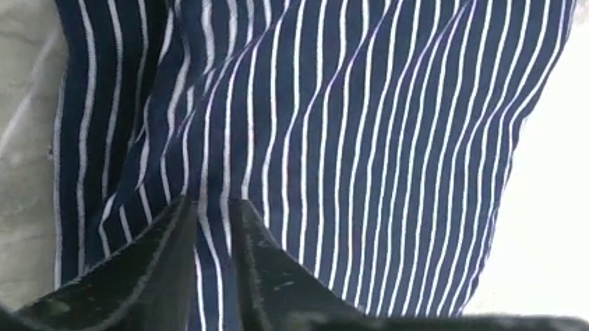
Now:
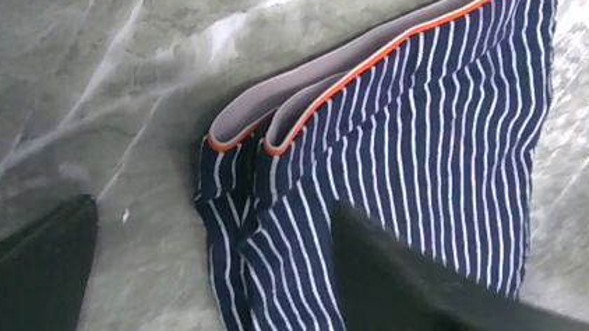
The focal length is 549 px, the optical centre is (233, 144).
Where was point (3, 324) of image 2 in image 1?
on the gripper
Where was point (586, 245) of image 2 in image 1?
out of view
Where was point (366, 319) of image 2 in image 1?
on the gripper
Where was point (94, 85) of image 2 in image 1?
out of view
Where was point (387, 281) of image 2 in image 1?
on the gripper
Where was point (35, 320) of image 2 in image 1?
on the gripper
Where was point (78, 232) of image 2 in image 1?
on the gripper
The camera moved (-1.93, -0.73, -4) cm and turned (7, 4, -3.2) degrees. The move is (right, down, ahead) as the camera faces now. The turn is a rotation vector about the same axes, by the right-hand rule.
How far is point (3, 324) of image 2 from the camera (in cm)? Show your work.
Match in image 1: it moves with the camera, so can't triangulate
Estimated depth ≈ 8.8 cm
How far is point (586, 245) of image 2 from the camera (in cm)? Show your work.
Match in image 1: out of view, so can't triangulate
Estimated depth ≈ 37.5 cm
